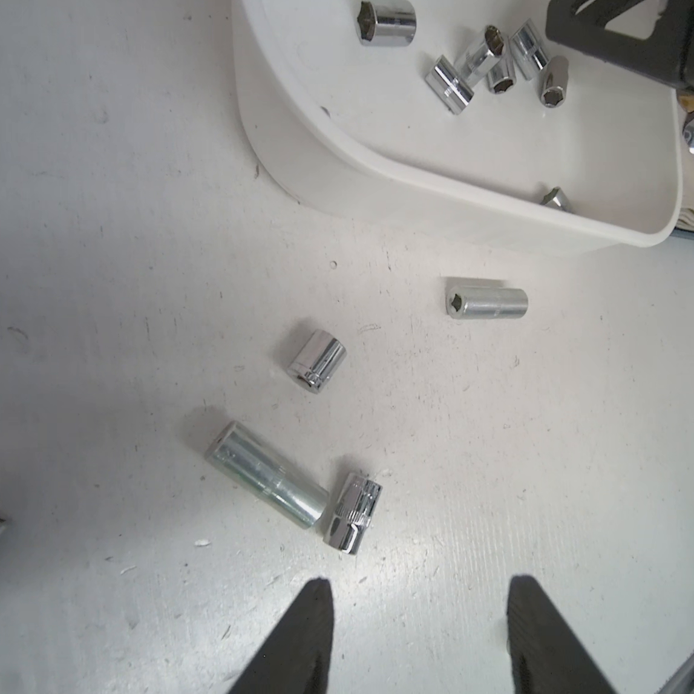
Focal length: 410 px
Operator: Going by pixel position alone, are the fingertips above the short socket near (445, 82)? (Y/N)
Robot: N
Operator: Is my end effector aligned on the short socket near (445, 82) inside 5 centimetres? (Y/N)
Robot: N
